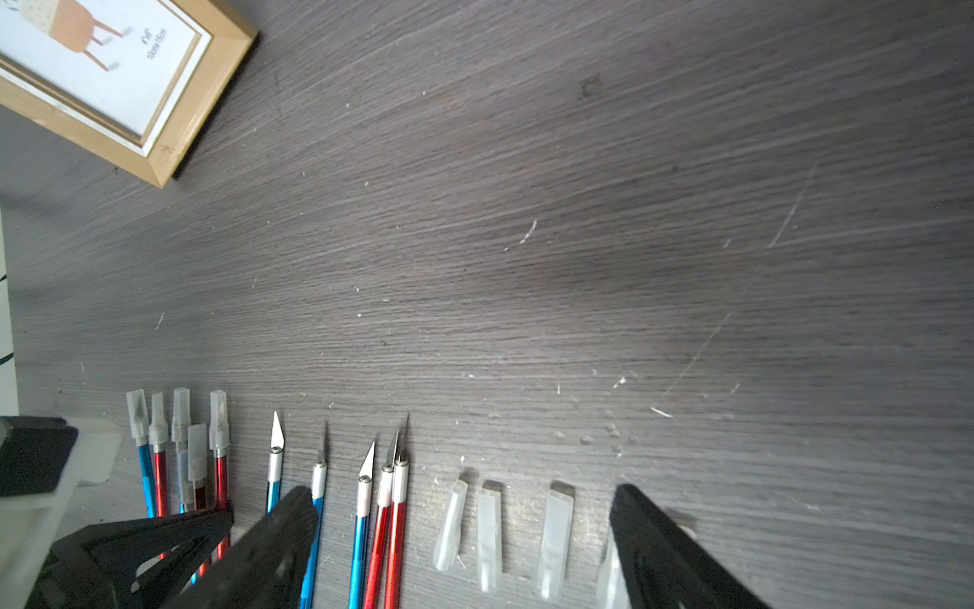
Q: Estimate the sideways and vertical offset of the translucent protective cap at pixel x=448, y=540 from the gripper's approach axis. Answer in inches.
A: You'd move 0.5 inches to the left and 3.6 inches down.
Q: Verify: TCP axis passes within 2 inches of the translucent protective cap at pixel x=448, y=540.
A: No.
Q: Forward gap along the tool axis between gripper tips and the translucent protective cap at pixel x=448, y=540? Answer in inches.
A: That'd be 1.8 inches.
